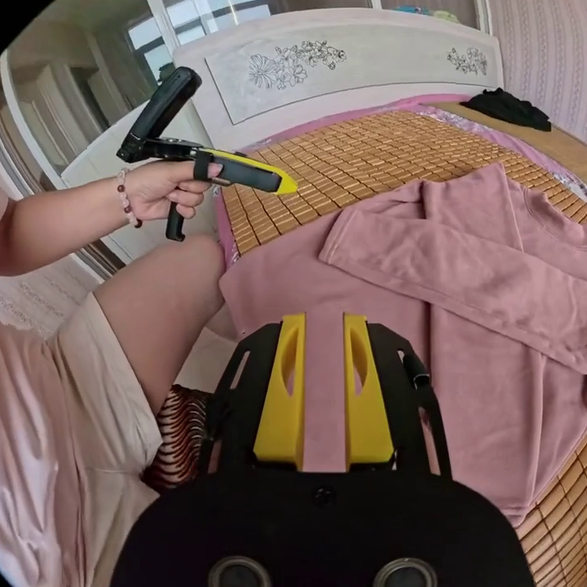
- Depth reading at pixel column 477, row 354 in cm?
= 22.3
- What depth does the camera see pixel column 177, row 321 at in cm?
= 42.1
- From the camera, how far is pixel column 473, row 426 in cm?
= 17.9
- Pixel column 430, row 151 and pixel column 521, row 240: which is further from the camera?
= pixel column 430, row 151
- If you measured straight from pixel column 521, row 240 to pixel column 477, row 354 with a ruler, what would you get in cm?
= 28.3
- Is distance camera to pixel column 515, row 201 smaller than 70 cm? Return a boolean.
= True
